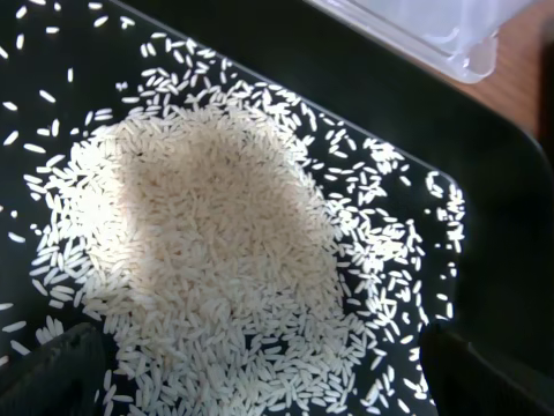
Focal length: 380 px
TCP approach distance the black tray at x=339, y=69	110 mm
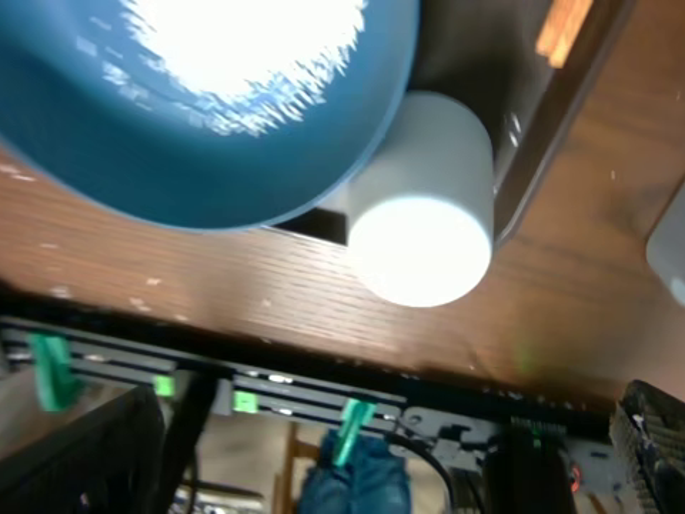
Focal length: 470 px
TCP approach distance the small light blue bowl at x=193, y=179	156 mm
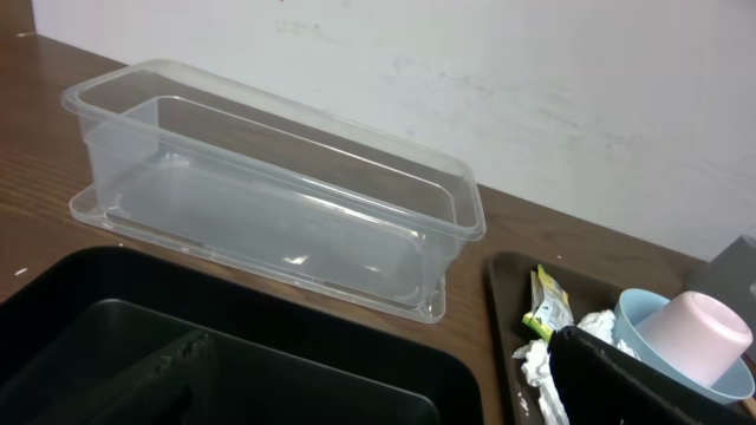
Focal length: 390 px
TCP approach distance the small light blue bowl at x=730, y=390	152 mm
